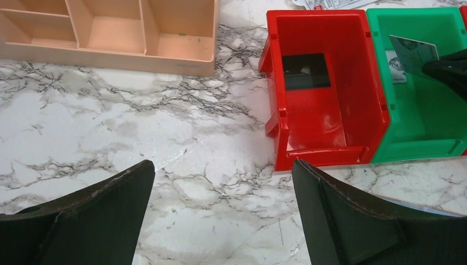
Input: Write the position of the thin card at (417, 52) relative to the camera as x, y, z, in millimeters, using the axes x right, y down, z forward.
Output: [211, -96, 274]
